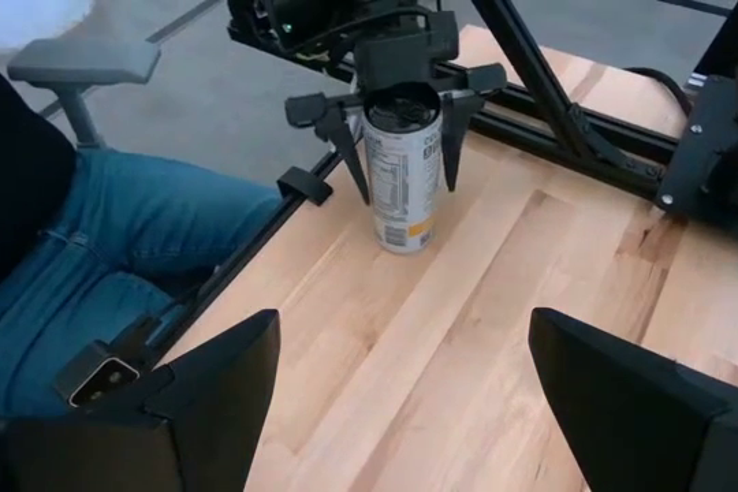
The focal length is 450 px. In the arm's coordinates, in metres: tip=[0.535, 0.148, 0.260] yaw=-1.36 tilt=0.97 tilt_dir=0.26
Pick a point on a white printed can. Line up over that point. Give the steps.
White printed can: pixel (401, 172)
Spot straight below the gripper: (409, 480)
Gap right in the image ≈ 0.003 m
Gap up in the image ≈ 0.200 m
Image right, in the arm's axes = (cos(yaw), sin(yaw)) = (cos(-1.36), sin(-1.36)) = (0.209, -0.978)
Image up, in the arm's axes = (-sin(yaw), cos(yaw)) = (0.978, 0.209)
Move = gap right · image right + gap up · image up = 0.003 · (0.209, -0.978) + 0.200 · (0.978, 0.209) = (0.196, 0.039) m
New position = tip + move = (0.535, 0.148) + (0.196, 0.039) = (0.731, 0.187) m
Distance to move = √(0.196² + 0.039²) = 0.200 m
Lined up before moving (within 0.02 m)? 0.200 ≥ 0.02, so no
